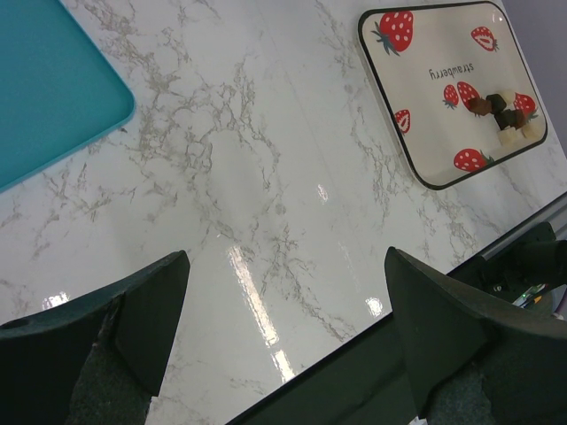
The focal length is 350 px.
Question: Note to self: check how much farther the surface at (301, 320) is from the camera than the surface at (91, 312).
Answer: 294mm.

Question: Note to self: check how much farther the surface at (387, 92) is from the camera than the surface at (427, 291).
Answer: 375mm.

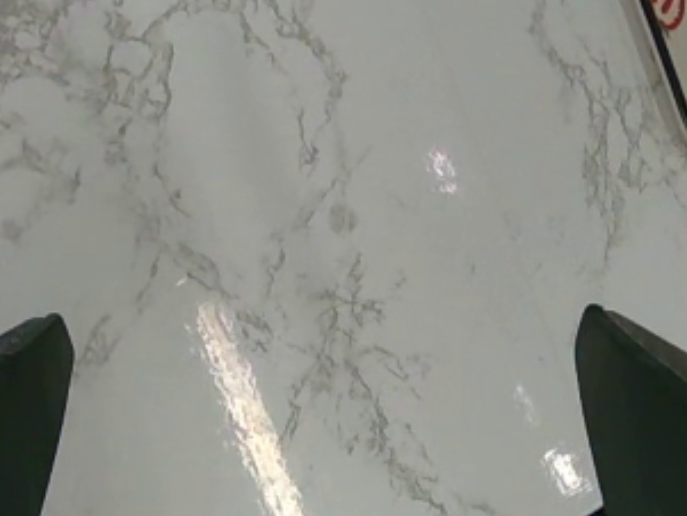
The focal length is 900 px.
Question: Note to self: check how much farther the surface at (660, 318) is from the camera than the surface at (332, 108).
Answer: 62mm.

